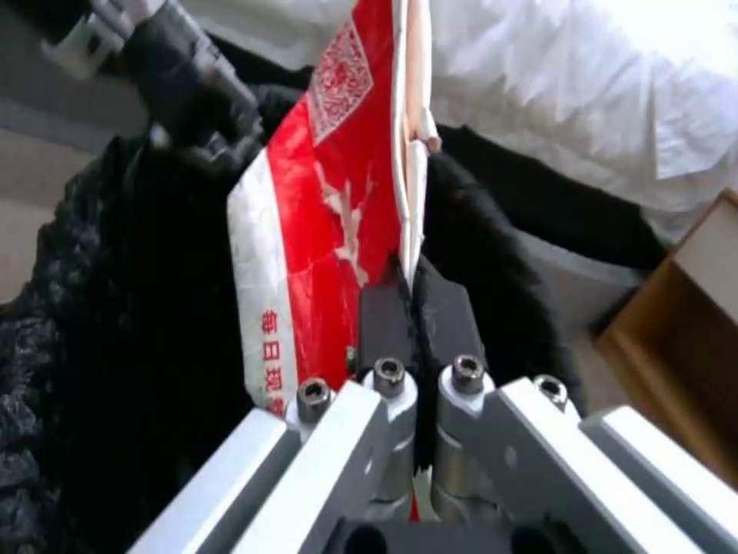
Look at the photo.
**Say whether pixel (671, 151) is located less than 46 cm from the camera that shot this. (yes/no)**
no

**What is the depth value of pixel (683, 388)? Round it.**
103 cm

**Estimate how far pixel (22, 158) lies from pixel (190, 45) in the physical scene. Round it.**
65 cm

